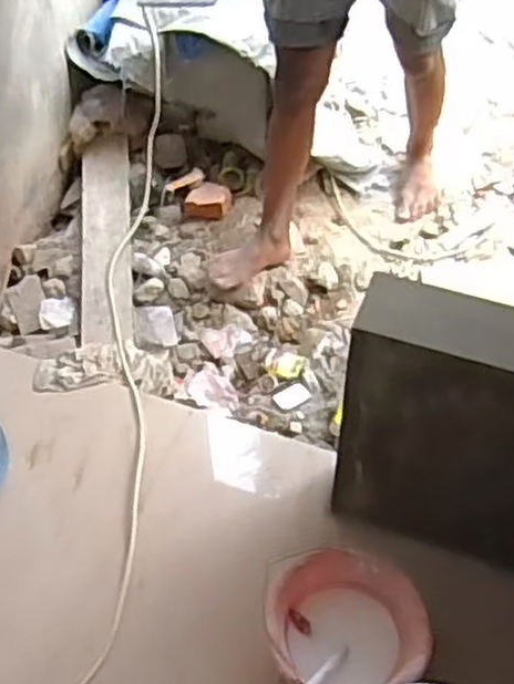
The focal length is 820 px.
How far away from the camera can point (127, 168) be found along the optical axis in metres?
2.135

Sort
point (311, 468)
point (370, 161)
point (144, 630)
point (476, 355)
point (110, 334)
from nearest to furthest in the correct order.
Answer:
point (476, 355), point (144, 630), point (311, 468), point (110, 334), point (370, 161)

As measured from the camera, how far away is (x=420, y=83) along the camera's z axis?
189.0 cm

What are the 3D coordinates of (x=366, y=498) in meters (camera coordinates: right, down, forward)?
(0.202, 0.290, 1.502)

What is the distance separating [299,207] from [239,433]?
72.0cm

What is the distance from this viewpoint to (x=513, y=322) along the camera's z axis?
3.795 feet

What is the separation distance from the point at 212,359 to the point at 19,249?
0.575 m

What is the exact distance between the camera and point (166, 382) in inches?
73.36

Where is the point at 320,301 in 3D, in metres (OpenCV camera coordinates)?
(0.157, -0.099, 2.005)

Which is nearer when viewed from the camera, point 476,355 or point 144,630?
point 476,355

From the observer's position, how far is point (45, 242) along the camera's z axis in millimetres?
2111

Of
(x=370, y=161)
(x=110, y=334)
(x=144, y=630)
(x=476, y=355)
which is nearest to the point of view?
(x=476, y=355)

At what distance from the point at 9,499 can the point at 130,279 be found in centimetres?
63.5

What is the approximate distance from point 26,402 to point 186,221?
0.652 metres

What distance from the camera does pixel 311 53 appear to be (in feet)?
5.555

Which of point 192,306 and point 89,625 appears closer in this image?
point 89,625

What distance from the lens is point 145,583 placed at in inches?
59.21

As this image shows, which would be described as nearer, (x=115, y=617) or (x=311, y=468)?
(x=115, y=617)

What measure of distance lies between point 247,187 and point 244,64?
0.324 m

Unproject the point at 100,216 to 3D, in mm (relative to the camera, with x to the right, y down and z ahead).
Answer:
(-397, -318, 2077)

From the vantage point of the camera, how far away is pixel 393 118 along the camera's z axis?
2.347m

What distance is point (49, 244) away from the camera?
82.96 inches

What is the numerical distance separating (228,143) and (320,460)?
99.9cm
